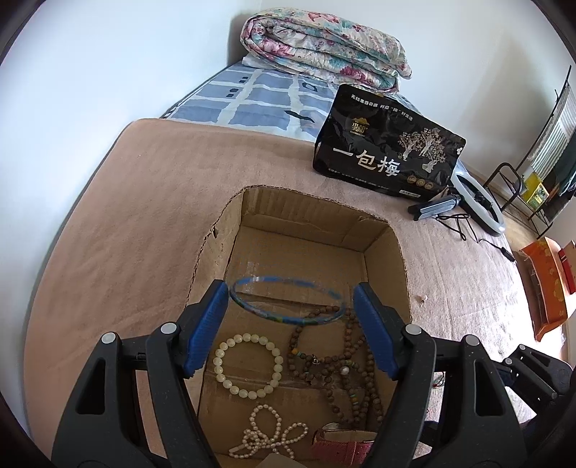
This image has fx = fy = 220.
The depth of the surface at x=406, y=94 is one thousand one hundred seventy millimetres.
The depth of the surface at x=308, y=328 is one hundred ninety-five millimetres.
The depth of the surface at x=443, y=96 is one thousand one hundred millimetres.
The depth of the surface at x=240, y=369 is one hundred fifty-eight millimetres.
